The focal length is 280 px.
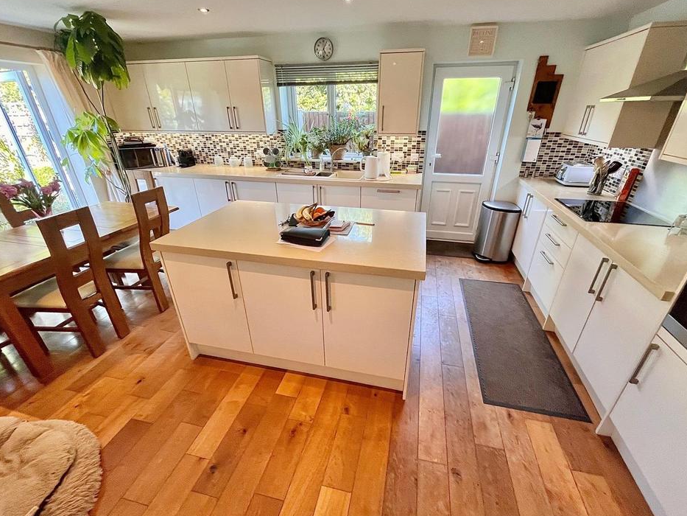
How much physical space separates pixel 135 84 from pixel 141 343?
322 cm

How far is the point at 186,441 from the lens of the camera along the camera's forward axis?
4.85 feet

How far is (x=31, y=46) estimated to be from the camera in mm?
2928

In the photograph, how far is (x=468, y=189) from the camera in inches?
136

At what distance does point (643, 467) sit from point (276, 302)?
1.79 metres

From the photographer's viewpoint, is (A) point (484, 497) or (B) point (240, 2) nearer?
(A) point (484, 497)

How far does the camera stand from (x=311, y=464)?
4.47 feet

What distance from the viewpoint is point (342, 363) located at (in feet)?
5.36

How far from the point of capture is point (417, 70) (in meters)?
2.81

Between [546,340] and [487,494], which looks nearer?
[487,494]

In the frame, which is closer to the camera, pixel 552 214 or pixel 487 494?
pixel 487 494

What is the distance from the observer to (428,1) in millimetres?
2225

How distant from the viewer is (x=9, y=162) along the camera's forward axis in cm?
305

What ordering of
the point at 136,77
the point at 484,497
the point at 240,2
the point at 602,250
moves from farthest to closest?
the point at 136,77 → the point at 240,2 → the point at 602,250 → the point at 484,497

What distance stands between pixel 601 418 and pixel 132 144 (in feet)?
16.5

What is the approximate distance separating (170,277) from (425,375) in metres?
1.68

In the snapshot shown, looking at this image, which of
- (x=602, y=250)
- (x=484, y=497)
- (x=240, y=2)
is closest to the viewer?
(x=484, y=497)

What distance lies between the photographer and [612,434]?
144 cm

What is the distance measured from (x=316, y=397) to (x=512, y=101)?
339 centimetres

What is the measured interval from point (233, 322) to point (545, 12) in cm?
348

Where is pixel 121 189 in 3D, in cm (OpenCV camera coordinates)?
(-281, -87, 368)

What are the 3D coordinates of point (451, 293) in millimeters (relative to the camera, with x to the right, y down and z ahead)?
(1039, 335, 2692)

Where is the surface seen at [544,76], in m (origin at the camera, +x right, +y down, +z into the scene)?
(1.98, -1.78, 2.77)
